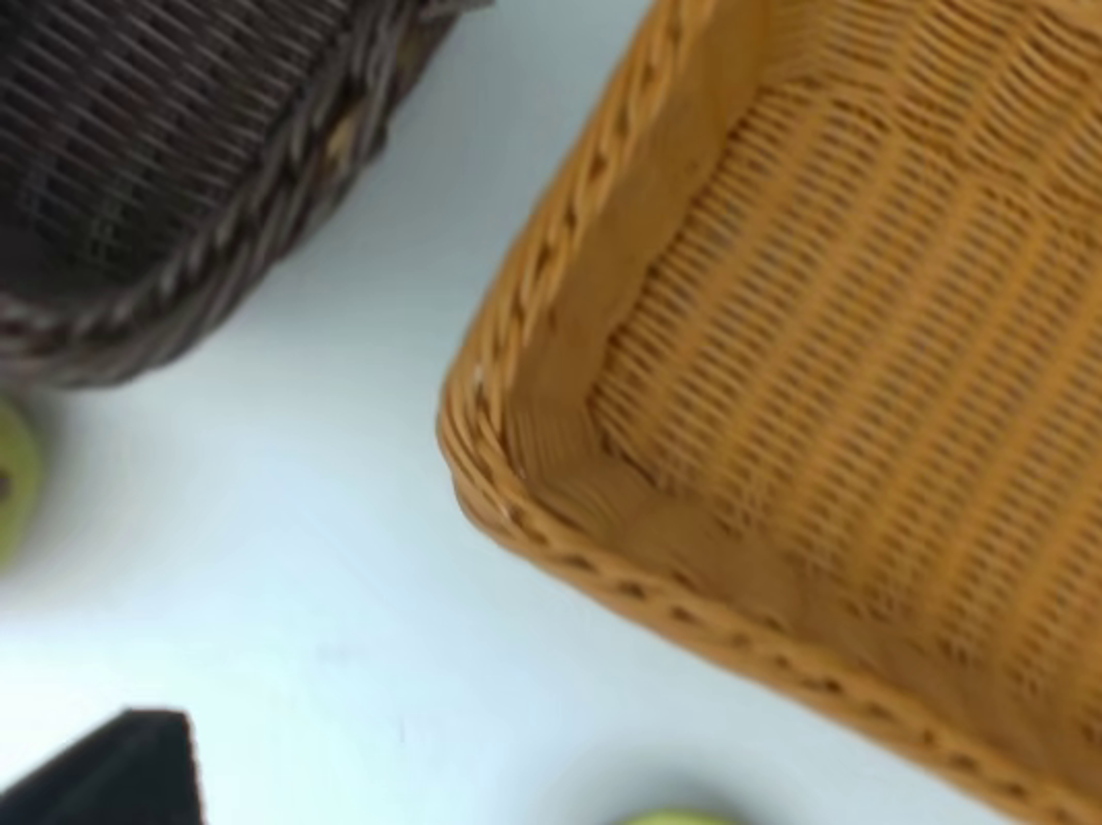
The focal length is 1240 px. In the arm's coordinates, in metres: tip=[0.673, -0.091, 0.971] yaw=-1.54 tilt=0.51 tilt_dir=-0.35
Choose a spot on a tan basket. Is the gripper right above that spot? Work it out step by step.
Tan basket: pixel (618, 549)
Spot straight below the gripper: (504, 629)
Gap right in the picture ≈ 0.020 m
Gap up in the picture ≈ 0.021 m
Picture right, in the arm's axes = (cos(yaw), sin(yaw)) = (cos(-1.54), sin(-1.54)) = (0.031, -1.000)
Picture up, in the arm's axes = (-sin(yaw), cos(yaw)) = (1.000, 0.031)
Move = gap right × picture right + gap up × picture up = 0.020 × (0.031, -1.000) + 0.021 × (1.000, 0.031) = (0.022, -0.019) m
New position = tip + move = (0.673, -0.091) + (0.022, -0.019) = (0.695, -0.110) m
Length of the move = √(0.022² + (-0.019)²) = 0.029 m
Lined up (within 0.02 m)? 0.029 ≥ 0.02, so no
